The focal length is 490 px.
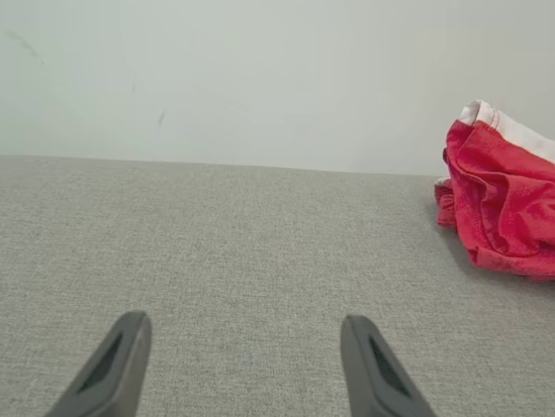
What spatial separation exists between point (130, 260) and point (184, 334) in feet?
0.247

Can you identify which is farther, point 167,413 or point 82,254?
point 82,254

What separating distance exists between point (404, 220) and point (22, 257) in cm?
26.4

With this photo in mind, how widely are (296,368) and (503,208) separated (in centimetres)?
16.5

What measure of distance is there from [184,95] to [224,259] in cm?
38.3

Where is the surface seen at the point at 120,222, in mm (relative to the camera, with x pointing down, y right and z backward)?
(10, -108, -333)

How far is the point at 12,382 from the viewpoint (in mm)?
204

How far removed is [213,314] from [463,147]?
0.209m

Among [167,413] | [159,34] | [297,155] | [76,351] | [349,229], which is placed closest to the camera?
[167,413]

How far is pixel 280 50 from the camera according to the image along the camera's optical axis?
614 mm

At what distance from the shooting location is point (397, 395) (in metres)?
0.084

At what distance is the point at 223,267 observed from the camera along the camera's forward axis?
11.44 inches

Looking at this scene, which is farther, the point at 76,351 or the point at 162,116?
the point at 162,116

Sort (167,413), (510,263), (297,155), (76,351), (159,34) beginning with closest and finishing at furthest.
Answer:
(167,413) < (76,351) < (510,263) < (159,34) < (297,155)

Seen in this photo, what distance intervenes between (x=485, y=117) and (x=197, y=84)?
382mm

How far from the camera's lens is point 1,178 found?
40.4 cm

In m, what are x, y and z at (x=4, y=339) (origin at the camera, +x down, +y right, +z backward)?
(0.063, -0.133, -0.226)

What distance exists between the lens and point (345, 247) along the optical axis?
1.064 feet

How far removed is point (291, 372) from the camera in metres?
0.220

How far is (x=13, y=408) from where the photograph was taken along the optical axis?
0.193 metres

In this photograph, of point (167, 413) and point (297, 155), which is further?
point (297, 155)

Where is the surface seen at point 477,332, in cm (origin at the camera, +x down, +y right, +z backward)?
(6.6, 10.6, -26.0)

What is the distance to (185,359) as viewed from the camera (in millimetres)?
223
